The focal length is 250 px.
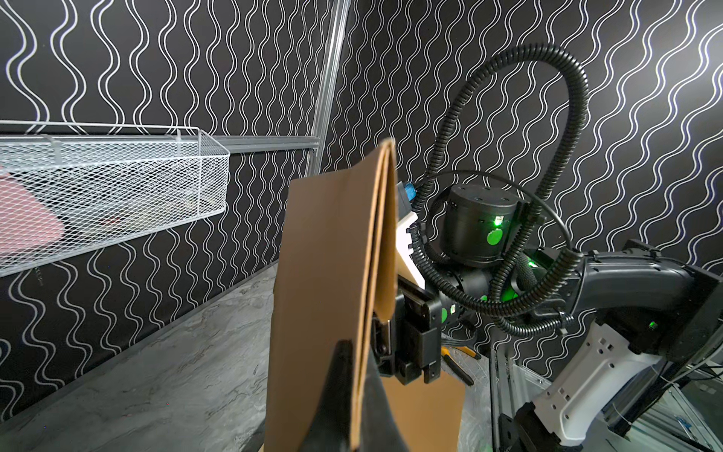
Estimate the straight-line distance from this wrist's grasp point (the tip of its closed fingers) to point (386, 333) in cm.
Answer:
11.1

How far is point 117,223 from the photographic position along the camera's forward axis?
33.0cm

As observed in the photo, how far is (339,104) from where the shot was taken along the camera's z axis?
2.748 ft

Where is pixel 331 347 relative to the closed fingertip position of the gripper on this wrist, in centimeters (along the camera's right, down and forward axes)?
(-1.0, -0.2, 0.3)

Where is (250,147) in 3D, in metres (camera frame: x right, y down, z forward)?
(-0.258, -0.151, 0.619)

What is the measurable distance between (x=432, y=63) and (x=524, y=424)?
0.77 metres

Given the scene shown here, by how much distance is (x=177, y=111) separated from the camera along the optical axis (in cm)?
48.1

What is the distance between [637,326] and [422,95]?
0.61 metres

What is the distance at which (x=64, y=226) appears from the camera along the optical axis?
285 mm

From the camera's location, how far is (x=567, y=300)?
0.831 ft

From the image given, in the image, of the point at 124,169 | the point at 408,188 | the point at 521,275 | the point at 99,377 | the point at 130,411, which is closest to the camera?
the point at 408,188

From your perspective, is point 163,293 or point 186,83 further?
point 163,293

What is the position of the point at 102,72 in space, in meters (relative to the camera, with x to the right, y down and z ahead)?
(-0.376, -0.196, 0.373)

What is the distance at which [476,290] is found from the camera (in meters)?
0.23

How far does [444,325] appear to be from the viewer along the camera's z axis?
214mm

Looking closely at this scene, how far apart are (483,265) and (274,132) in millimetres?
654

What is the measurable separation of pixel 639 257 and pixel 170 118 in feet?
2.43

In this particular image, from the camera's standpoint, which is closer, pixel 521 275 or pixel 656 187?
pixel 521 275

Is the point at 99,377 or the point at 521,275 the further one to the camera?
the point at 99,377

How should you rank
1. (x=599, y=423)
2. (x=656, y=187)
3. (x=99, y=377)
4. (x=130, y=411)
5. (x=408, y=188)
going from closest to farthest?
(x=408, y=188) → (x=130, y=411) → (x=99, y=377) → (x=656, y=187) → (x=599, y=423)

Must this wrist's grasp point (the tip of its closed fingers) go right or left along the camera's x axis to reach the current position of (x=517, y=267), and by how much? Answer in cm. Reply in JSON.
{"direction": "right", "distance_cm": 15.4}

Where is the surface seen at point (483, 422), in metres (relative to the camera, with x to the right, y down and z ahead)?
(0.283, 0.435, 0.563)

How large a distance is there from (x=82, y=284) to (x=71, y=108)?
0.900 feet

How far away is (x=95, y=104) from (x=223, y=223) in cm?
34.1

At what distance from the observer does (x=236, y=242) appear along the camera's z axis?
0.73 meters

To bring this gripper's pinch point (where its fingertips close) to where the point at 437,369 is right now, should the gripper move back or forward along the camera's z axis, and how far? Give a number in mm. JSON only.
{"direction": "forward", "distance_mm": 110}

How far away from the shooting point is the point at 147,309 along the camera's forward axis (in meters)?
0.55
